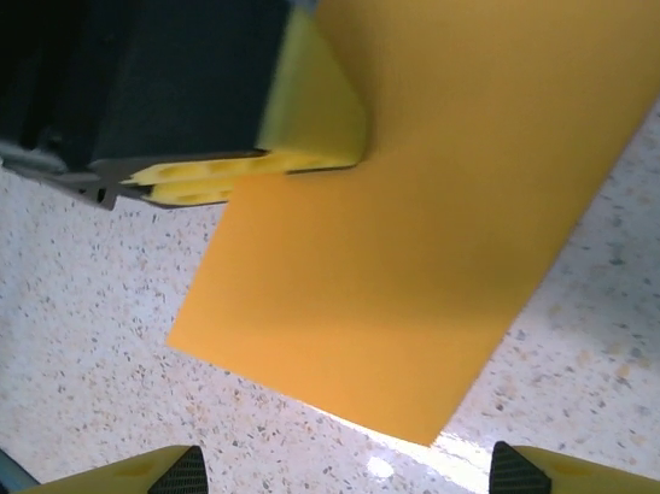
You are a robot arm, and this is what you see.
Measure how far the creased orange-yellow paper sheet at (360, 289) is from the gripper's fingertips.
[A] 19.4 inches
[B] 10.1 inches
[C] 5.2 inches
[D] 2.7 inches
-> D
